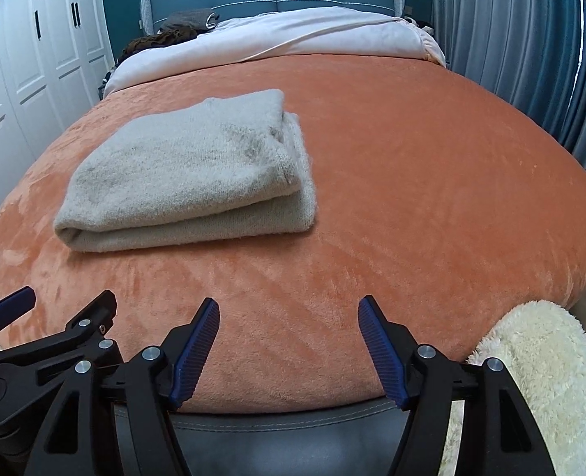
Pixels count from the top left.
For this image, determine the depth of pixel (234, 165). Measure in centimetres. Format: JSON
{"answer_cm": 20.0}

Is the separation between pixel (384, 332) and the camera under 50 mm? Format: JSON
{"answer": false}

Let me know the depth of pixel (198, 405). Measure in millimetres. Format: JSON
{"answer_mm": 144}

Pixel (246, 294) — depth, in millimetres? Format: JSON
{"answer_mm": 179}

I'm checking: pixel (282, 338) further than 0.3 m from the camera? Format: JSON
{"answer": false}

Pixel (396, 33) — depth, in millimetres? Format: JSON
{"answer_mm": 948}

